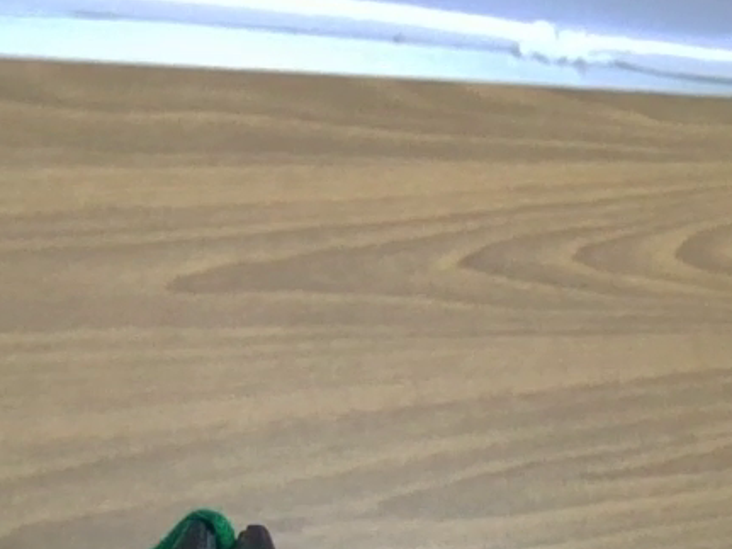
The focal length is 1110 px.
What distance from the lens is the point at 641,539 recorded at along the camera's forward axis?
0.36m

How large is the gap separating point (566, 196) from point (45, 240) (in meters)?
0.18

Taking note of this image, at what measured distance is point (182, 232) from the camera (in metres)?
0.32

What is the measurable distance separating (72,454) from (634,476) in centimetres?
18.4

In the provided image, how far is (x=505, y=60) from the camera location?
40.7 cm

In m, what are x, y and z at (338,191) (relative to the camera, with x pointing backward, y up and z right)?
(-0.353, 0.025, -0.009)

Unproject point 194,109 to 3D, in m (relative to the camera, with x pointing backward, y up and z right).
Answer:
(-0.340, 0.049, -0.053)

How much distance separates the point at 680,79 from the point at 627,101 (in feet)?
0.12

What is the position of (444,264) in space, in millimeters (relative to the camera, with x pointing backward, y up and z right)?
(-360, 2, 24)

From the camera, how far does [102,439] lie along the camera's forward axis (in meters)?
0.29

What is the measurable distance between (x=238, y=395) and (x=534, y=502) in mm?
101

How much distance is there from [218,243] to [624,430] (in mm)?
148

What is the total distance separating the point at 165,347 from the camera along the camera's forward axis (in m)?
0.31

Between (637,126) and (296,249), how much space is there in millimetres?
153

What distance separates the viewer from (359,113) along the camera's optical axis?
1.206 ft

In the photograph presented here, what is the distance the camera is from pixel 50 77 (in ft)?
1.06

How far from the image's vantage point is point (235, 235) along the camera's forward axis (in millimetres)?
331

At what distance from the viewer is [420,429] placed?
334 mm
